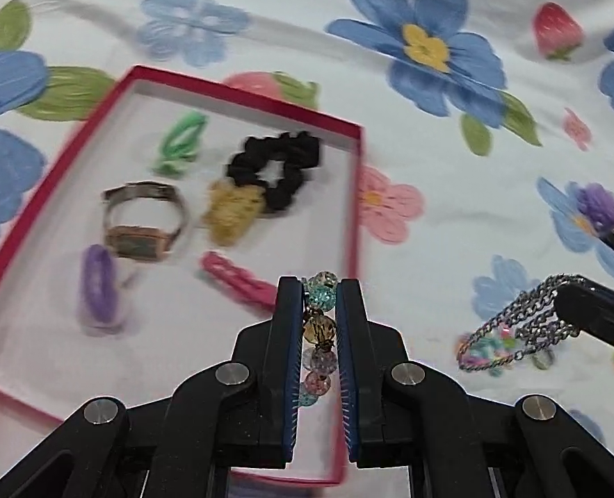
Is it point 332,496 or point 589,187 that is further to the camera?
point 589,187

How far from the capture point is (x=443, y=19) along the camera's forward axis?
1.736 ft

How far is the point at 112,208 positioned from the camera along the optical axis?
0.894 feet

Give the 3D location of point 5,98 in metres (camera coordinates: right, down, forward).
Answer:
(-0.245, -0.110, 0.268)

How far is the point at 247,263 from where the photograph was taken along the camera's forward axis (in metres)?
0.285

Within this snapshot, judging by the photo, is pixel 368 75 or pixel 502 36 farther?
pixel 502 36

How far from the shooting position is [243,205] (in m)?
0.282

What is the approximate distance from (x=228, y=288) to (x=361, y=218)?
0.413ft

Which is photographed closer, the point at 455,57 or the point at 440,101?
the point at 440,101

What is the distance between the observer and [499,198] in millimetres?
407

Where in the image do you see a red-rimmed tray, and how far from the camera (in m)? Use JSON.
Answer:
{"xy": [31, 226], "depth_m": 0.234}

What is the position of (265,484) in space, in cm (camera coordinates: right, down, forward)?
(-2.1, 12.4, 19.9)

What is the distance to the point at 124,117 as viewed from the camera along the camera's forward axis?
1.043 feet

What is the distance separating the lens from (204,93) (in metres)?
0.348

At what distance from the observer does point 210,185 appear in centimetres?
31.3

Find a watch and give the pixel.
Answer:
(142, 223)

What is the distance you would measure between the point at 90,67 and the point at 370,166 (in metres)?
0.272

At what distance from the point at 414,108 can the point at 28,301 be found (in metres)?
0.405

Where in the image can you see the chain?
(524, 317)

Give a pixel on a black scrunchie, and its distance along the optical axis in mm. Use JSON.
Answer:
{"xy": [278, 159], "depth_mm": 324}

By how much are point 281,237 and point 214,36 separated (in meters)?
0.233
